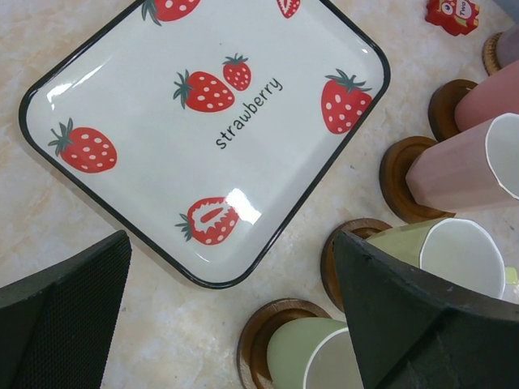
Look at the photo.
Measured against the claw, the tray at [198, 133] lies left.
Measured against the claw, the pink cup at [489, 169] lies right.
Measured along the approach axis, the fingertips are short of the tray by 20.1 cm.
